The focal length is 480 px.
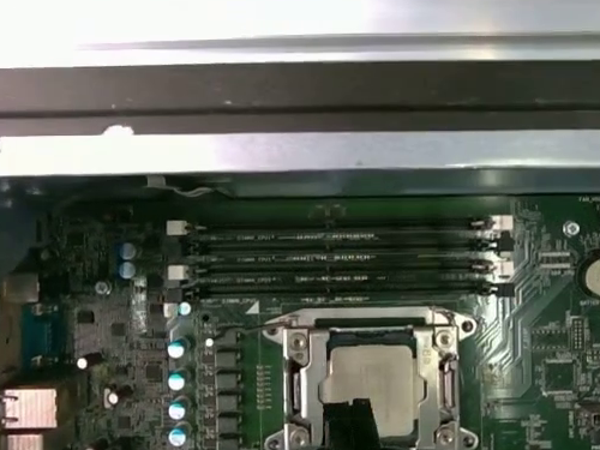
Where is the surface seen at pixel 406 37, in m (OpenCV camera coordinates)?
(0.057, -0.101, 0.256)

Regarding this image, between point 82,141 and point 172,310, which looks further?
point 172,310

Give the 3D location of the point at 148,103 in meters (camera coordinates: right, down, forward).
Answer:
(-0.026, -0.020, 0.082)

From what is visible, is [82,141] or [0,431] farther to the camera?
[0,431]

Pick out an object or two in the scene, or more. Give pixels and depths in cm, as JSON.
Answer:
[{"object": "cpu cover", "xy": [304, 370], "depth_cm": 22.0}]

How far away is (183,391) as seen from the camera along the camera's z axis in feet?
0.752

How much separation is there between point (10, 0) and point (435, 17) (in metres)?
0.228

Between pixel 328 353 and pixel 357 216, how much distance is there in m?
0.066

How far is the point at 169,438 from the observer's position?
0.726 feet

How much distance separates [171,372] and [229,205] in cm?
8.5

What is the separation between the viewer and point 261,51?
26.0cm

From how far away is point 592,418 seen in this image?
211 millimetres

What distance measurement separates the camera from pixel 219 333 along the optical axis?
0.731ft

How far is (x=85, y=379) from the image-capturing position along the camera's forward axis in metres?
0.229

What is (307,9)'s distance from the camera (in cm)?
25.8

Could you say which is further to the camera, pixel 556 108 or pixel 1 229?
pixel 1 229

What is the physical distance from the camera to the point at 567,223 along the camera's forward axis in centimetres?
22.5

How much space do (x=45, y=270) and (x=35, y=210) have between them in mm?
44
